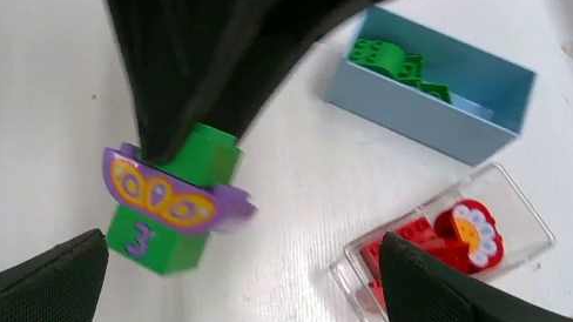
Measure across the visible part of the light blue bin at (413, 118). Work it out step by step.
Actual size ~ 9.8 cm
Edge pixels: (412, 139), (455, 39)
Size in the image = sqrt((455 - 412)**2 + (139 - 39)**2) = 109 px
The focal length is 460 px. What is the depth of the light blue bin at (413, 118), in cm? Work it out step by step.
Depth = focal length * actual size / size in the image = 460 * 9.8 / 109 = 41.4 cm
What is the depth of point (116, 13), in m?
0.172
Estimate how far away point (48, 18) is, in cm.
47.2
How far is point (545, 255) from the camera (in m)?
0.430
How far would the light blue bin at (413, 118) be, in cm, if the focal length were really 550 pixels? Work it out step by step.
Depth = focal length * actual size / size in the image = 550 * 9.8 / 109 = 49.4 cm
